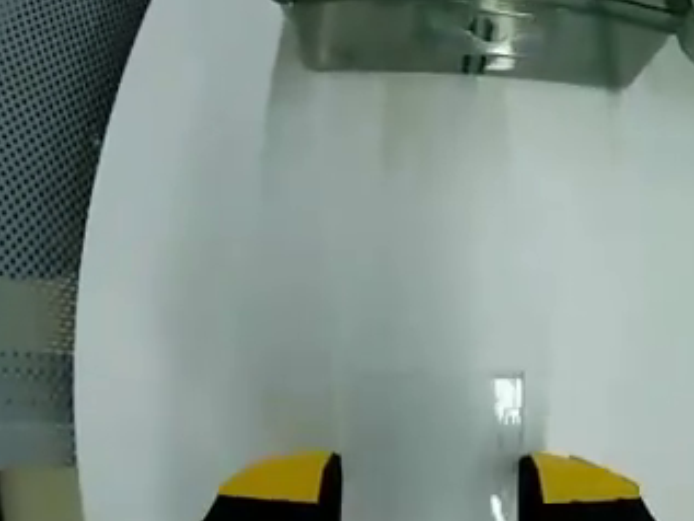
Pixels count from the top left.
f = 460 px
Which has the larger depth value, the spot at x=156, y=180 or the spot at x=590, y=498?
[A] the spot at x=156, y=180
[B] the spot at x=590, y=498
A
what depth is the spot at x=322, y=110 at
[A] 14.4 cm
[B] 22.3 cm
A
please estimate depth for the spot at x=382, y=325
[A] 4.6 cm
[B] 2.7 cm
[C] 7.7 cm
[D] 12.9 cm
D
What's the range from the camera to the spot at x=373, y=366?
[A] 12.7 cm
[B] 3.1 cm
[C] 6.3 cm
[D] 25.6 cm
A
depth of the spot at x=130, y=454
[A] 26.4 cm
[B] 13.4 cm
B
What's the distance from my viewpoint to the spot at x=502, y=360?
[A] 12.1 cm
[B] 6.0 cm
A
